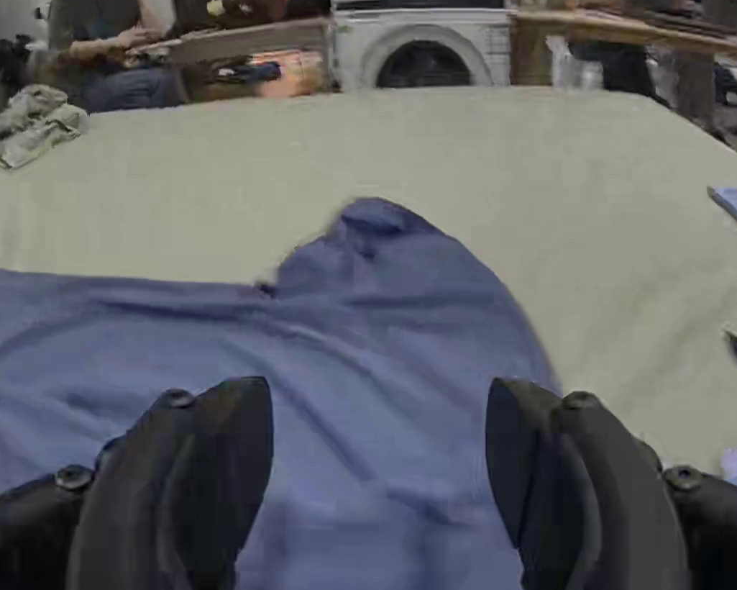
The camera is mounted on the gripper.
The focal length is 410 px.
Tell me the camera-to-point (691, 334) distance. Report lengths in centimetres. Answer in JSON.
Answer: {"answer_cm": 28.4}
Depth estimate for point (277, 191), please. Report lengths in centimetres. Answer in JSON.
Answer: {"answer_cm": 52.4}
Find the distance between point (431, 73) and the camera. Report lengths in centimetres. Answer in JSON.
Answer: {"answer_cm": 121.8}
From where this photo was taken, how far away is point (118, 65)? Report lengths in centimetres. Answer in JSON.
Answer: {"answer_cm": 134.2}
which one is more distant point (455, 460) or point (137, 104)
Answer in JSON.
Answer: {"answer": "point (137, 104)"}
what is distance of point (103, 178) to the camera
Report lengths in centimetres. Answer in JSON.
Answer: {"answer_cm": 61.2}
